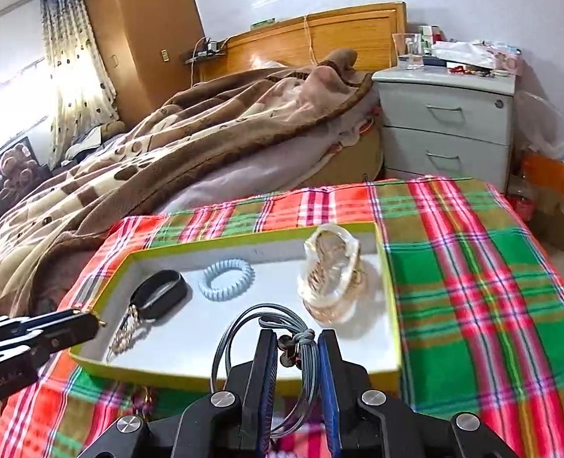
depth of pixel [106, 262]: 38 centimetres
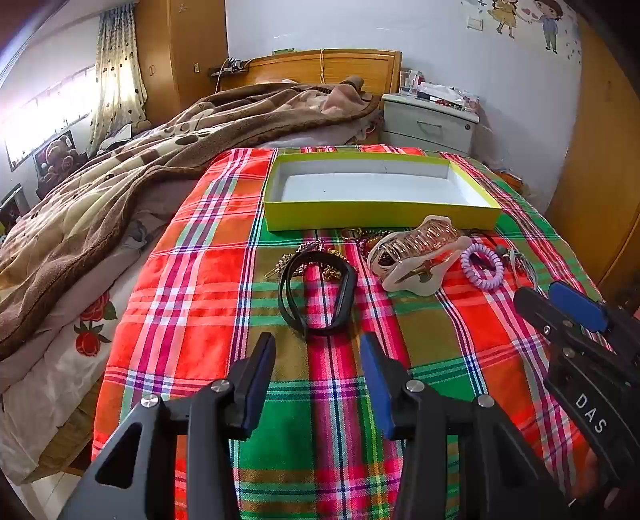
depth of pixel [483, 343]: 15 centimetres
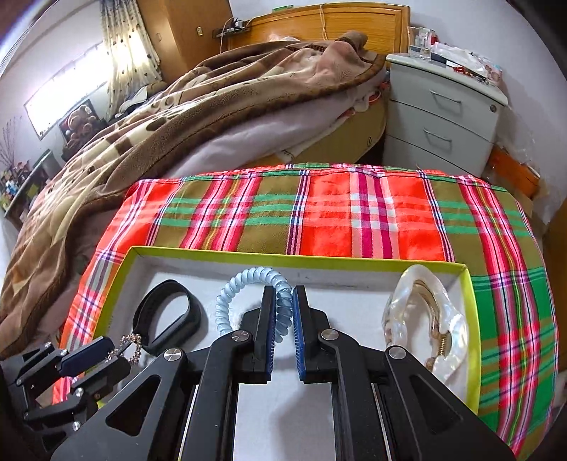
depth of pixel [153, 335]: 15 centimetres
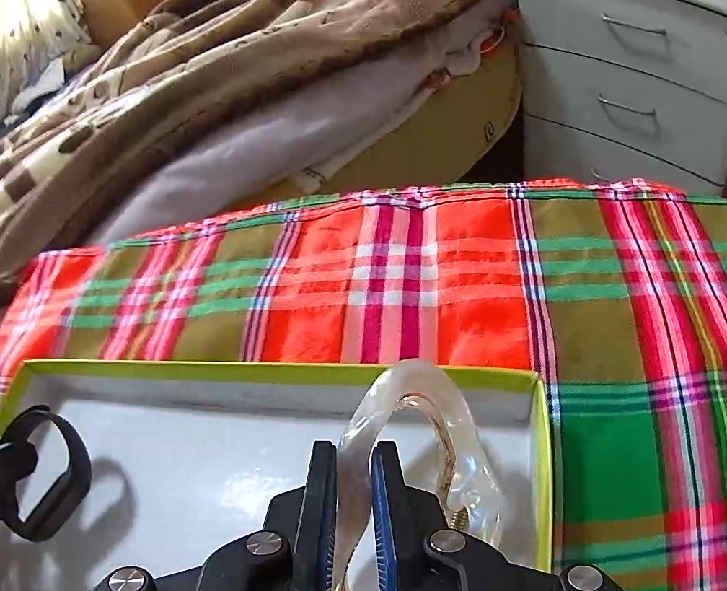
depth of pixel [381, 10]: 57 centimetres
